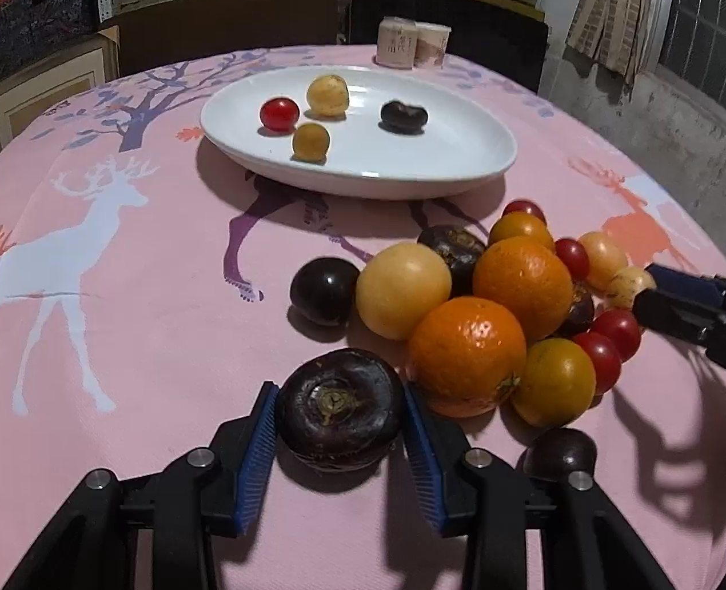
- which nearer the spot at pixel <381, 379> or the spot at pixel <392, 232>: the spot at pixel <381, 379>
- straight-line distance the spot at pixel <392, 232> to the spot at pixel <383, 124>: 15.0 cm
- range to the spot at pixel <574, 248>: 18.0 cm
- the spot at pixel <517, 168> depth: 29.3 cm
- the spot at pixel <383, 124> depth (from camera): 29.4 cm
- depth at the spot at pixel <151, 516>: 5.7 cm
- the spot at pixel <337, 569> depth value: 9.0 cm
- Euclidean the spot at pixel <337, 569>–the spot at pixel <574, 248>: 19.9 cm
